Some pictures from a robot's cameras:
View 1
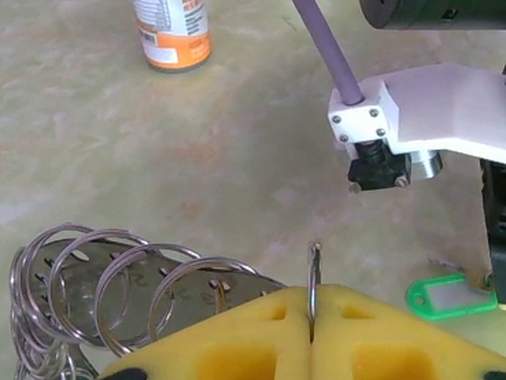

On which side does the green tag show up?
Right.

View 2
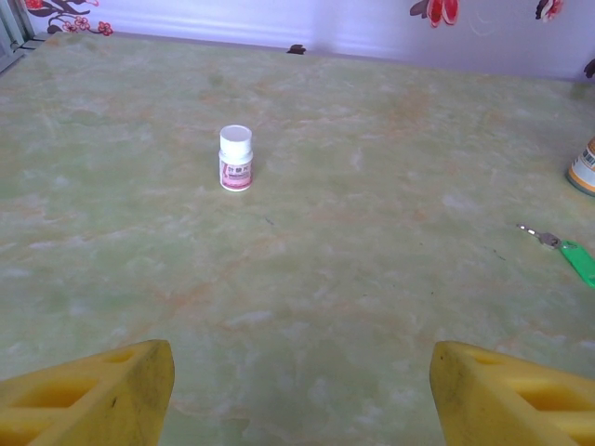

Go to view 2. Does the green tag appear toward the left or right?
Right.

